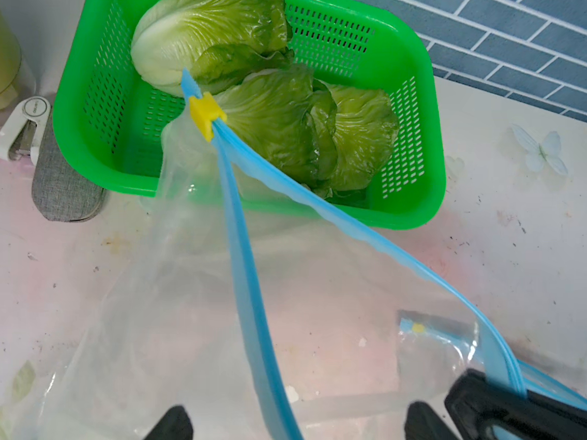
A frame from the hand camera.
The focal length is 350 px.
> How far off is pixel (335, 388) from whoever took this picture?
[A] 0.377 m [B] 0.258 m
A
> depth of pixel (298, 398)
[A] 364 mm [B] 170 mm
A
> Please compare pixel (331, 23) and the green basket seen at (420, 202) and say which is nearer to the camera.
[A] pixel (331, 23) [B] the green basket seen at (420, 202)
B
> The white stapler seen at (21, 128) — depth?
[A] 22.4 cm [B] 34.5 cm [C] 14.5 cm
B
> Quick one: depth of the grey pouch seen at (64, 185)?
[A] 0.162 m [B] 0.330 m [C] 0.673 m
B
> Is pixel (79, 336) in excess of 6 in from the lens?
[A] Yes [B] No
A
